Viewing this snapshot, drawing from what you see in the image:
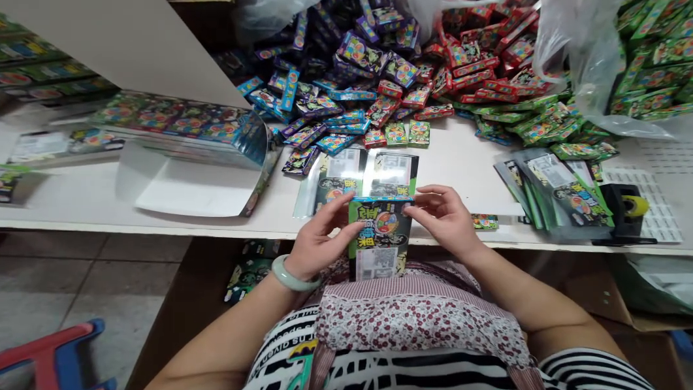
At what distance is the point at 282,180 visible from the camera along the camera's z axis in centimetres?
43.9

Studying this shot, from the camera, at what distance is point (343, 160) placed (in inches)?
16.73

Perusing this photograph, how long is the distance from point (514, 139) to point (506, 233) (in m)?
0.276

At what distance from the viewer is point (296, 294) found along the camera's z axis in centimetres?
27.6

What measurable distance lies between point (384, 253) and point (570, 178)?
401mm

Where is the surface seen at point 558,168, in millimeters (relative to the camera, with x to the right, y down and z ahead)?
(409, -68, 331)

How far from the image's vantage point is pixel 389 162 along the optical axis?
41.8 cm

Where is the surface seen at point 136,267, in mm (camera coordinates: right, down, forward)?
(-904, 428, 1165)

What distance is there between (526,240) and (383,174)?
312mm

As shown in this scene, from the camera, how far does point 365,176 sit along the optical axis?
41.4cm

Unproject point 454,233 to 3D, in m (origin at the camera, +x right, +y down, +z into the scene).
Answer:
(0.130, 0.061, 0.232)

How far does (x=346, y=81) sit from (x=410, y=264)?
49.9 centimetres

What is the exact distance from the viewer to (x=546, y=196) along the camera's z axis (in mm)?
324

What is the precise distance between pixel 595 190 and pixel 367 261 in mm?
462

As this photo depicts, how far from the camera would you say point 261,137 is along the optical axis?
1.289 ft

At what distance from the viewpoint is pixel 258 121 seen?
0.383 meters

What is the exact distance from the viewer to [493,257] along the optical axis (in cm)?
23.3
